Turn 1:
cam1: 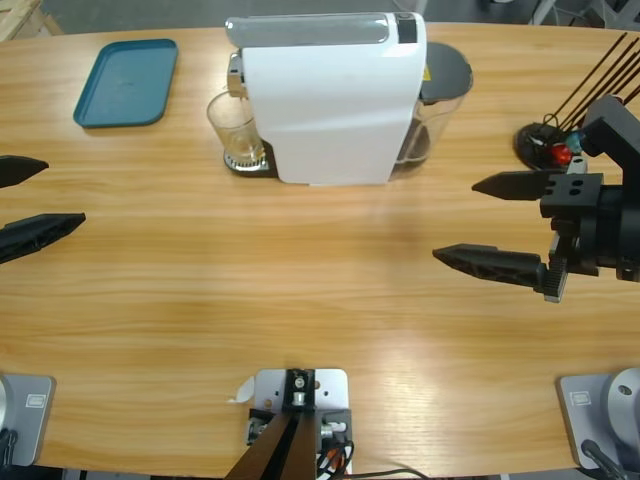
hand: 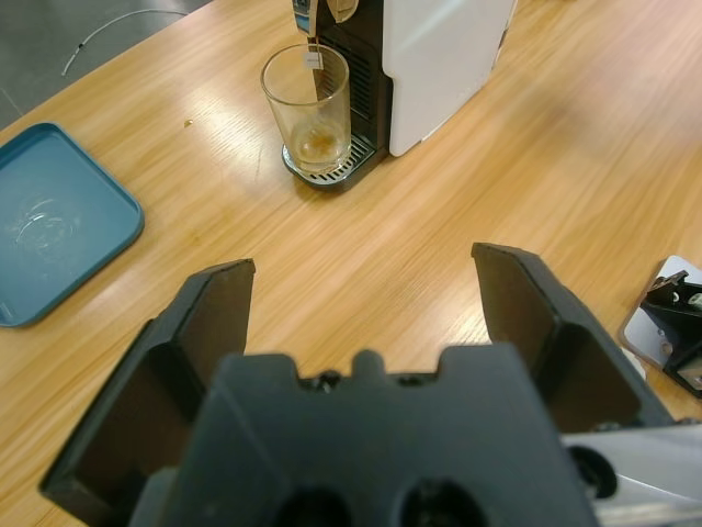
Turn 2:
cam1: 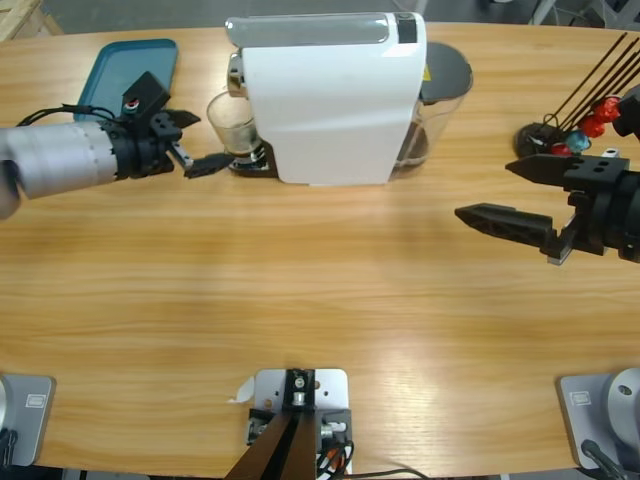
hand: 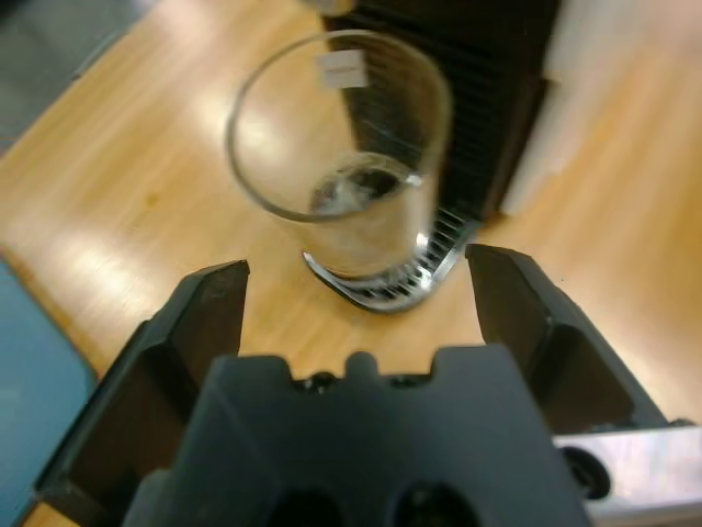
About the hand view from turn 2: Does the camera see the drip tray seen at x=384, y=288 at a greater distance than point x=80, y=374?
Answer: No
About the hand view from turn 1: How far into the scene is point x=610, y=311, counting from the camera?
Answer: Estimated at 29.2cm.
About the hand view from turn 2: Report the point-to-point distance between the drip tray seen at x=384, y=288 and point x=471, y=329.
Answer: My estimate is 5.5cm.
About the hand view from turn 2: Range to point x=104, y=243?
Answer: Close to 24.3cm.
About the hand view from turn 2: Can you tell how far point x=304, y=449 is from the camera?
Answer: 4.5cm from the camera.
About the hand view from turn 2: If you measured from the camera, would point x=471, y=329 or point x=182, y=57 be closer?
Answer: Point x=471, y=329.
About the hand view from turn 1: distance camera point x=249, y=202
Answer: That's 34.6cm.
